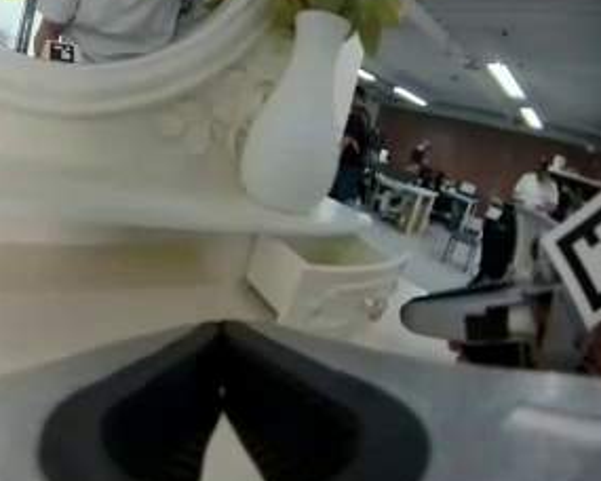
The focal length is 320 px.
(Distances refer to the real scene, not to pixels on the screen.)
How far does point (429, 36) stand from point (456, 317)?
4626mm

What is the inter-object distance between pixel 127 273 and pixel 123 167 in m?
0.12

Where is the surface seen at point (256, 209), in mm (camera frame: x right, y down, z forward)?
(-46, -32, 339)

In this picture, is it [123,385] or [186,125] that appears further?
[186,125]

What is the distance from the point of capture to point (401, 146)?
5.77 metres

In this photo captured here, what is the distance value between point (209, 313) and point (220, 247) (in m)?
0.11

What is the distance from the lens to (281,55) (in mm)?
393

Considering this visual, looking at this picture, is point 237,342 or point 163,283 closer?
point 237,342

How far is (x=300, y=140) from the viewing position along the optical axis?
1.017 ft

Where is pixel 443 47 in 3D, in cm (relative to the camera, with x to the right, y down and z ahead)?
(211.7, -249.1, 389.2)

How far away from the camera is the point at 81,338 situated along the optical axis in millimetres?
218

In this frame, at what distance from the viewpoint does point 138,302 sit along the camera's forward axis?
0.29 m

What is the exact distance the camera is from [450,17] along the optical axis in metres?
3.38

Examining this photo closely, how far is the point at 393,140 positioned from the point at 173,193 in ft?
19.70

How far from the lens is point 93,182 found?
9.95 inches

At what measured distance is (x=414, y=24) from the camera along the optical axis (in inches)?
134.69

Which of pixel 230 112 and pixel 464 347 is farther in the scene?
pixel 230 112

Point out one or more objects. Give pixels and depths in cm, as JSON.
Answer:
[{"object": "open drawer", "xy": [332, 275], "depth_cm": 32.0}]
